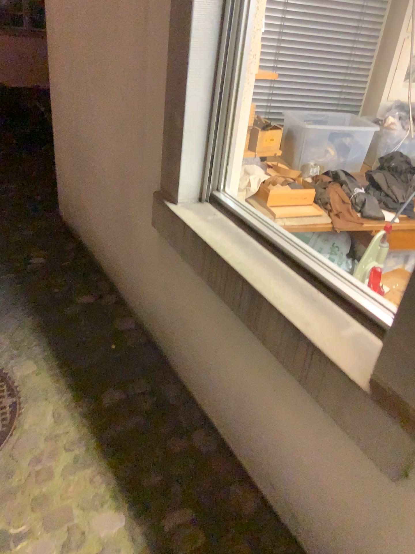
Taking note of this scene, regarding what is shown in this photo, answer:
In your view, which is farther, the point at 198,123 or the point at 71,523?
the point at 198,123

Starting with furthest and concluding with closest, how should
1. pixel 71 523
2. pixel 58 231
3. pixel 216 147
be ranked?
pixel 58 231
pixel 216 147
pixel 71 523

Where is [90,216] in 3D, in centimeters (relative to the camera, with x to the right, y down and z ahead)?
(-66, -31, 262)

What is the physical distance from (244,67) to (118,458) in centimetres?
133

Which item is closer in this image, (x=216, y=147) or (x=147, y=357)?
(x=216, y=147)

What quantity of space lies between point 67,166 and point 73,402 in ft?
5.37

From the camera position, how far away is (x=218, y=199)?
161 cm

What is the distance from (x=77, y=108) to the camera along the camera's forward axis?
8.23 feet

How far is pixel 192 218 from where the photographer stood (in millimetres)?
1493

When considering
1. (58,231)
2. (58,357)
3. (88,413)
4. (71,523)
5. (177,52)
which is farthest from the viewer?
(58,231)

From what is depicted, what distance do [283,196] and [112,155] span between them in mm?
829

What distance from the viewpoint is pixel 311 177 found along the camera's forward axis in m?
2.56

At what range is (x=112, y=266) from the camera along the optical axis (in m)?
2.42

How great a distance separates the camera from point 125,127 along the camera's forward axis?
6.26ft

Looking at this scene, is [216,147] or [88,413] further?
[88,413]

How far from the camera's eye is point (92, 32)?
7.11 feet

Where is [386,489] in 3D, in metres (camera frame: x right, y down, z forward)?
(0.37, 0.45, 0.94)

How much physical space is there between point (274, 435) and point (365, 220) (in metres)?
1.41

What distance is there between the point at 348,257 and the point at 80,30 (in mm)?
1935

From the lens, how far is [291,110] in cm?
323

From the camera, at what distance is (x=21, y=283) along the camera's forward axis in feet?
8.01

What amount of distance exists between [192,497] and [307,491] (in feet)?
1.25

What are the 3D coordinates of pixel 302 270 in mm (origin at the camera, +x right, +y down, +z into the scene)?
(265, -1, 1268)
